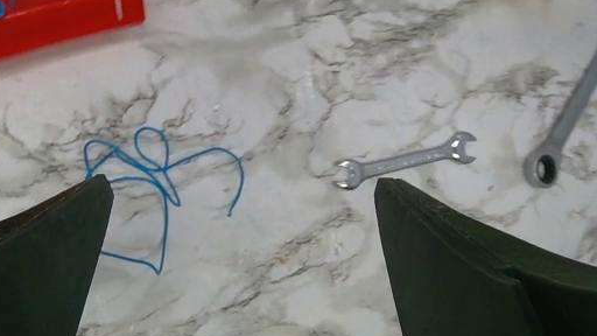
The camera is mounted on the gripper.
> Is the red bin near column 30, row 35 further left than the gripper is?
yes
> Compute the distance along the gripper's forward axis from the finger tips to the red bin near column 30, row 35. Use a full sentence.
Looking down the gripper's axis, the fingertips are behind the red bin near column 30, row 35 by 12.4 centimeters.
